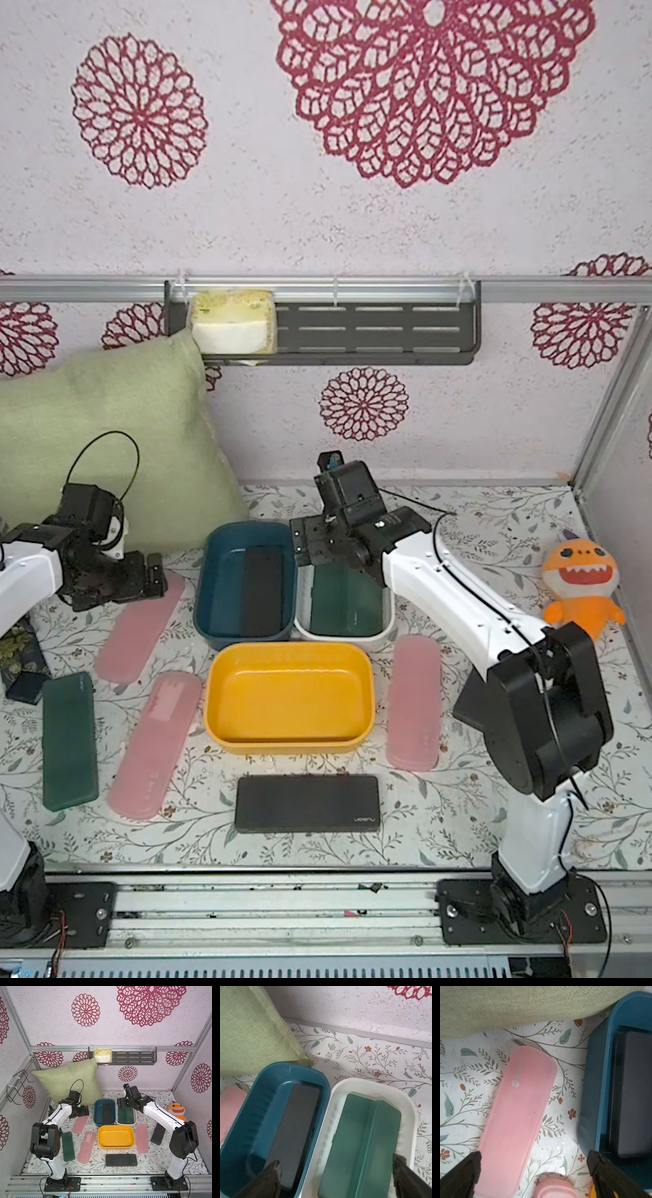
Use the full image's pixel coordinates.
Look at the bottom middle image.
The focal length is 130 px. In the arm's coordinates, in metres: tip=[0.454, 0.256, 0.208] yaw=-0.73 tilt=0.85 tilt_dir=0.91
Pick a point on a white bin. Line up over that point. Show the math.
White bin: pixel (410, 1110)
Spot straight below the gripper: (344, 1157)
Error right in the picture ~ 0.125 m
Error up in the picture ~ 0.077 m
Picture right, in the arm's axes = (cos(yaw), sin(yaw)) = (cos(-0.73), sin(-0.73)) = (0.745, -0.667)
Picture up, in the arm's axes = (-sin(yaw), cos(yaw)) = (0.667, 0.745)
Move = error right * picture right + error up * picture up = 0.125 * (0.745, -0.667) + 0.077 * (0.667, 0.745) = (0.144, -0.026) m
New position = tip + move = (0.454, 0.256) + (0.144, -0.026) = (0.598, 0.230) m
Length of the move = sqrt(0.144**2 + (-0.026)**2) = 0.146 m
Lined up to begin with (within 0.02 m)? 0.146 >= 0.02, so no
